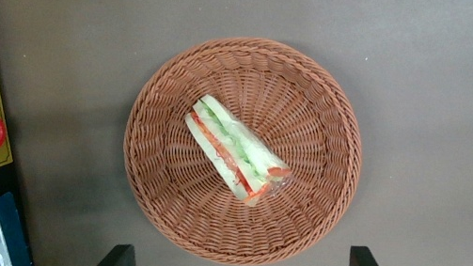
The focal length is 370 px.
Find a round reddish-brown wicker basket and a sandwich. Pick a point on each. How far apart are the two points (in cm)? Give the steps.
Round reddish-brown wicker basket: pixel (157, 185), depth ≈ 47.9 cm
Sandwich: pixel (237, 151), depth ≈ 39.2 cm
Gap across the image ≈ 12.4 cm
Depth gap = 47.9 − 39.2 = 8.7 cm
Distance = √(gap across the image² + depth gap²) = √(12.4² + 8.7²) = 15.1 cm
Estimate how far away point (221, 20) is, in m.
0.466
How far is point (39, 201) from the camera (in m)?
0.517
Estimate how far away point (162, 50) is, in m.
0.473
